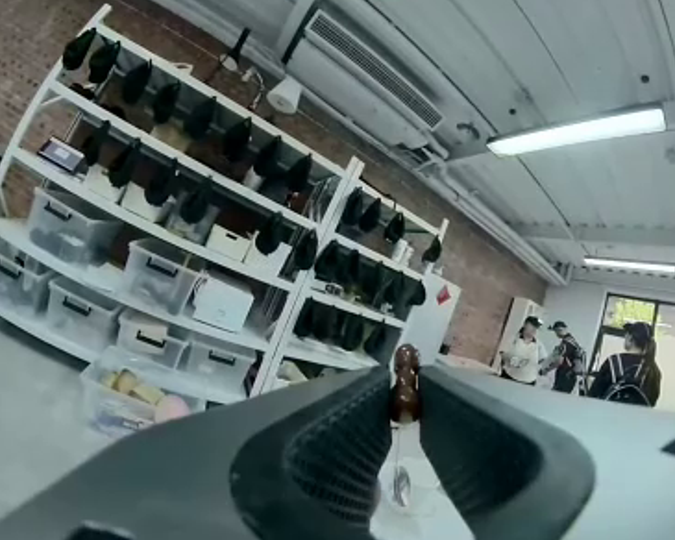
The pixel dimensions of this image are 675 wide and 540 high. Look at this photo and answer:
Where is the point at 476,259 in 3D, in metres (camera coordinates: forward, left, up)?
(3.913, -2.093, 0.117)

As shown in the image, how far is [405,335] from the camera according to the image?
8.633 feet

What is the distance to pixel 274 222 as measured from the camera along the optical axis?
1.821 meters

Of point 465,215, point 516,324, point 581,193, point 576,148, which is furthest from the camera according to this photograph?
point 516,324

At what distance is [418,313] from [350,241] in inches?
42.48

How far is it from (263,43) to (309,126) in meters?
1.091

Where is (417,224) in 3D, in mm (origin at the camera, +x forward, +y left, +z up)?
(2483, -727, 414)

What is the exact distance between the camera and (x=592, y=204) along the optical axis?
2437 millimetres

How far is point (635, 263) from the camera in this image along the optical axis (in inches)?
92.62

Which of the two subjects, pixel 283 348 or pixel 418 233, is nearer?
pixel 283 348

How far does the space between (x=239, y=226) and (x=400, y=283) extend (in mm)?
1474

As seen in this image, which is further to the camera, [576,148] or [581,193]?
[581,193]

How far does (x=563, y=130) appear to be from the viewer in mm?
1323

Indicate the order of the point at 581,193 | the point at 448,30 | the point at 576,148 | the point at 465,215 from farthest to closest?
1. the point at 465,215
2. the point at 581,193
3. the point at 576,148
4. the point at 448,30

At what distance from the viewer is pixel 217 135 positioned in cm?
200.3

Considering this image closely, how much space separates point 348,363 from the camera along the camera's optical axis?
7.822 feet

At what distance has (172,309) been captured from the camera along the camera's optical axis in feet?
5.744

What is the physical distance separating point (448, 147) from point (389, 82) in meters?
1.311

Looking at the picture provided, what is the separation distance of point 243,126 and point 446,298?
2.436m

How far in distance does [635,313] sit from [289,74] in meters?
6.533

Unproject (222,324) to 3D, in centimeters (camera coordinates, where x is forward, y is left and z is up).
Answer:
(190.6, 77.5, -37.3)

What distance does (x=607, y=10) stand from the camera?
2.237 feet

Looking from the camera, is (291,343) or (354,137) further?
(354,137)
